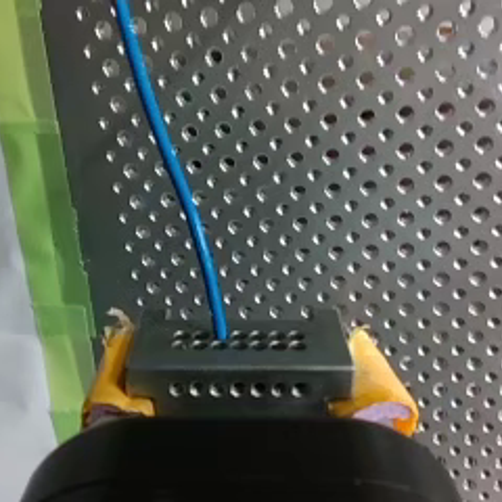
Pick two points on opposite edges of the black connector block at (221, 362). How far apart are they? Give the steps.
Real span ≈ 4.1 cm
Edges: (128, 362), (352, 362)
Apparent span = 352 − 128 = 224 px
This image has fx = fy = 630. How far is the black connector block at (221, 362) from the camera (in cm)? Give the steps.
Depth = focal length × real span ÷ apparent span = 630 × 4.1 ÷ 224 = 11.5 cm
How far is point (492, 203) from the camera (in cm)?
35.1
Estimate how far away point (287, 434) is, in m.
0.086
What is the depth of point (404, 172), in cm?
35.2
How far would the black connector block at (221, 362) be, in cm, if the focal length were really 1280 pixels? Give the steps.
Depth = focal length × real span ÷ apparent span = 1280 × 4.1 ÷ 224 = 23.4 cm
